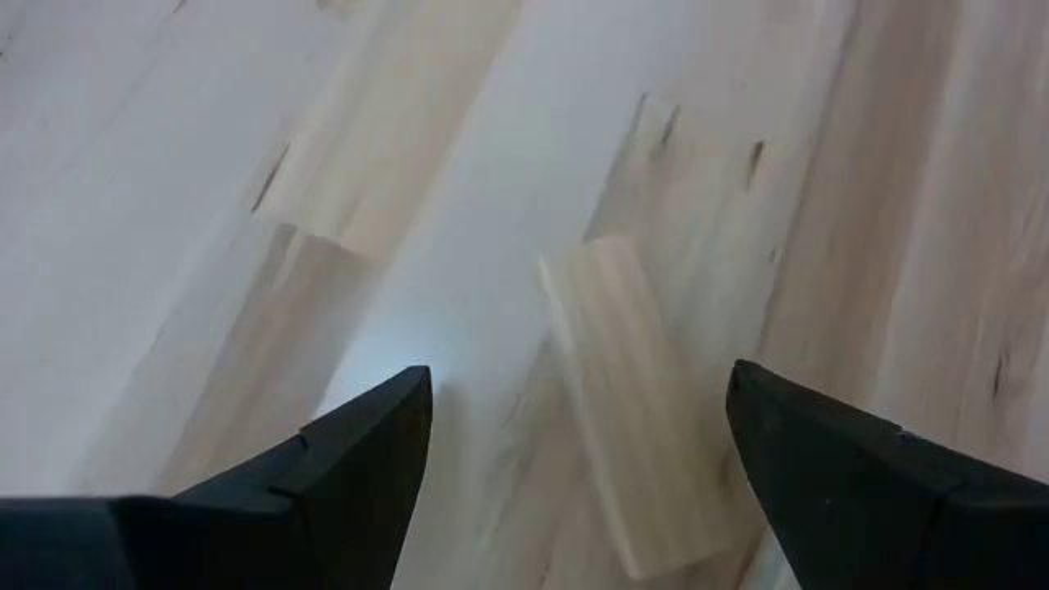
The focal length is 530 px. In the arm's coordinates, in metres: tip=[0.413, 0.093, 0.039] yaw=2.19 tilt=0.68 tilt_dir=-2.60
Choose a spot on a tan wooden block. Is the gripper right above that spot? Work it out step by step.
Tan wooden block: at (630, 402)
Spot straight below the gripper: (562, 410)
Error right in the image ≈ 0.018 m
Error up in the image ≈ 0.002 m
Image right, in the arm's axes = (cos(yaw), sin(yaw)) = (cos(2.19), sin(2.19)) = (-0.580, 0.814)
Image up, in the arm's axes = (-sin(yaw), cos(yaw)) = (-0.814, -0.580)
Move = error right * image right + error up * image up = 0.018 * (-0.580, 0.814) + 0.002 * (-0.814, -0.580) = (-0.012, 0.013) m
Goal = tip + move = (0.413, 0.093) + (-0.012, 0.013) = (0.401, 0.106) m
Distance to move = sqrt((-0.012)^2 + 0.013^2) = 0.018 m
Lined up (within 0.02 m)? 0.018 < 0.02, so yes
